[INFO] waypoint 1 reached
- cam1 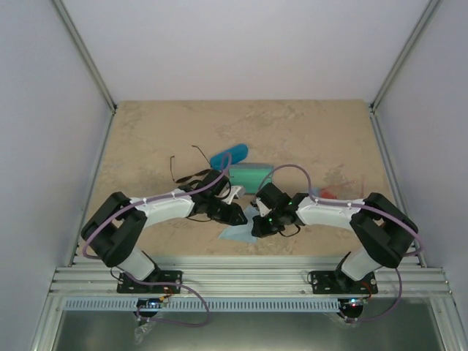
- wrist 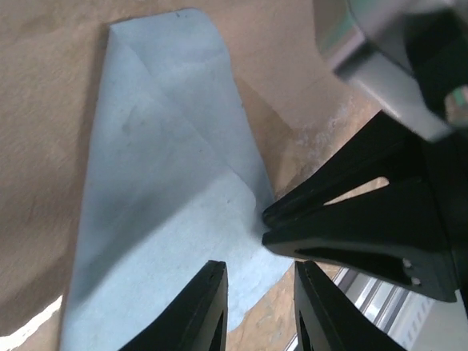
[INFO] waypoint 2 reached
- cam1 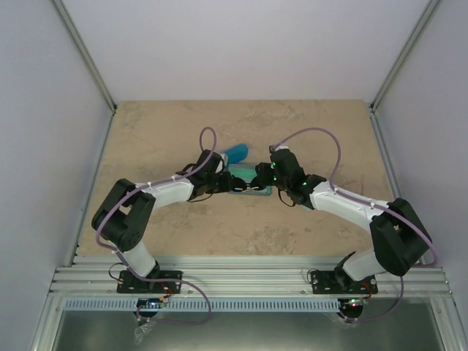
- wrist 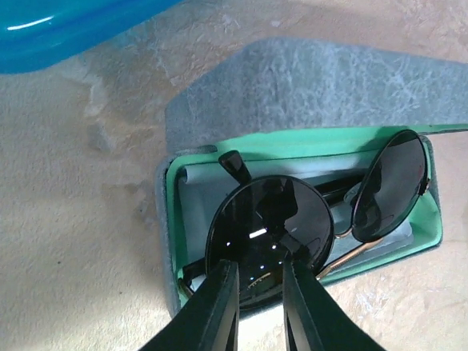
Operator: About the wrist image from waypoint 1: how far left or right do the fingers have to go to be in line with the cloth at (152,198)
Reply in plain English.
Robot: Seen from the wrist camera, the cloth at (152,198) is offset from the fingertips by 1.6 inches to the left.
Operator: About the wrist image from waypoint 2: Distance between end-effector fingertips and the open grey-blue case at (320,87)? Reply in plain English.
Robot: The distance separating the open grey-blue case at (320,87) from the fingertips is 2.5 inches.
